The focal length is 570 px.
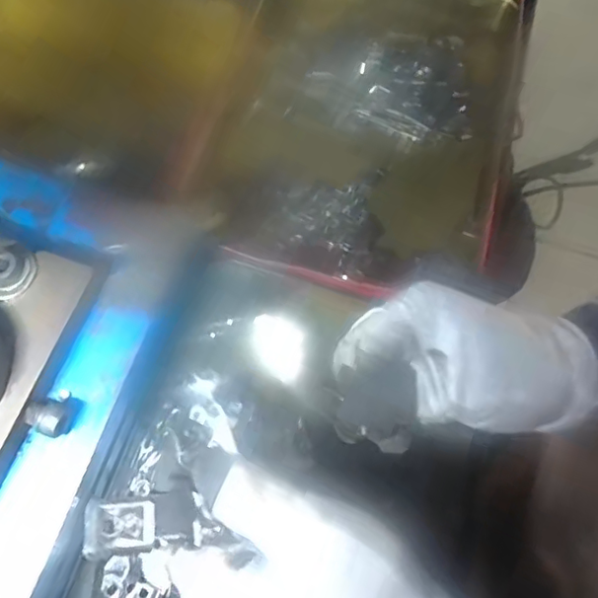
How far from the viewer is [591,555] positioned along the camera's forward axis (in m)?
0.279

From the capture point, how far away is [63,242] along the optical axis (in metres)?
0.328

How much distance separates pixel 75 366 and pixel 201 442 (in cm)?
9.6

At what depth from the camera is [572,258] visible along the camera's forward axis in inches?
45.91

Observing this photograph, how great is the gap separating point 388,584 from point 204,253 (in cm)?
20.7

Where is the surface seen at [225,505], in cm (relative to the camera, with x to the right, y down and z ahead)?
(-3.0, 8.1, 24.3)

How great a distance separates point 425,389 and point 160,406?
17.1 centimetres

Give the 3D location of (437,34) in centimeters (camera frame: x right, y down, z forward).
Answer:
(13.3, -25.4, 51.2)

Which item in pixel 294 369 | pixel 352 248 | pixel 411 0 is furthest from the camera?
pixel 411 0

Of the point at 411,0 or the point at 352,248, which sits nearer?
the point at 352,248

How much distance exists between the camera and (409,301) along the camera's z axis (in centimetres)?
27.5

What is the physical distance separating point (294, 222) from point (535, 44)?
5.061 feet

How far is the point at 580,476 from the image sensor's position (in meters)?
0.306

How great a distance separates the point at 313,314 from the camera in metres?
0.372

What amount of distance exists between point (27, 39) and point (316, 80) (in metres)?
0.271

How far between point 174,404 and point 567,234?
103.0 cm

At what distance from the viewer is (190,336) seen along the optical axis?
0.362m

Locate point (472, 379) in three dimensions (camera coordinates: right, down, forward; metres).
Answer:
(0.075, 0.033, 0.255)

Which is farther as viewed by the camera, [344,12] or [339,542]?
[344,12]

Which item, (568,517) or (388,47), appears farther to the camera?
(388,47)

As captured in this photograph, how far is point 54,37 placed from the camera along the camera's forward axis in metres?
0.498

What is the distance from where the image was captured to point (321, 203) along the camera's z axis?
0.446 m

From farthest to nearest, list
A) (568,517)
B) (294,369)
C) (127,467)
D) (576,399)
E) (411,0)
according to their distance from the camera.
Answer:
(411,0) → (294,369) → (127,467) → (568,517) → (576,399)
